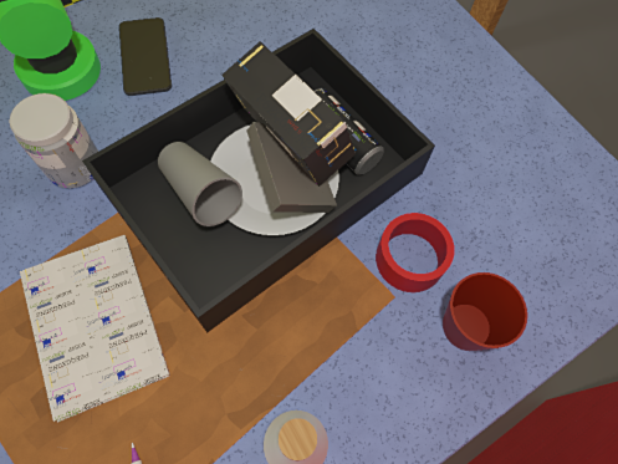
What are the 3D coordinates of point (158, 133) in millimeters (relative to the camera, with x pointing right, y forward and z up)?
(-205, 718, 134)

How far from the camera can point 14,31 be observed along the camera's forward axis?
0.675 metres

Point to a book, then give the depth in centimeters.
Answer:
(92, 327), 64.7 centimeters

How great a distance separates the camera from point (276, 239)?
2.344 ft

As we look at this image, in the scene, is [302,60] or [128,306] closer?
[128,306]

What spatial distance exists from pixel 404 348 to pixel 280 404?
171 mm

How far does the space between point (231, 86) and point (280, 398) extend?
394mm

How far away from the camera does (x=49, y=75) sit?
77.6 cm

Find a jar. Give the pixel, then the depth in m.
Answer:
[54,138], 0.641 m

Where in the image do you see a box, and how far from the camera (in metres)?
[286, 177], 0.670 metres

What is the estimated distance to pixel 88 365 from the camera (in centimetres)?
62.8

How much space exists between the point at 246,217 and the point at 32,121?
0.285 m

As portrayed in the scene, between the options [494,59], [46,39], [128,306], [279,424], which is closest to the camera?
[279,424]

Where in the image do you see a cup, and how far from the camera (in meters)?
(194, 178), 0.647 meters

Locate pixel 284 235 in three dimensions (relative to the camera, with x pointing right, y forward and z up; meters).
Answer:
(-0.034, 0.717, -0.005)

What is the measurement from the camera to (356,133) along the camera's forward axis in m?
0.727

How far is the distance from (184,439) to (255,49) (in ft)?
1.589

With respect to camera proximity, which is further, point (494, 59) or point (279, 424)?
point (494, 59)

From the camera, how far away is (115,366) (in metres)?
0.629

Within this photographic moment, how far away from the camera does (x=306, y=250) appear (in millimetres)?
675

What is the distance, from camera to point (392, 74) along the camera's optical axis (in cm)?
84.7
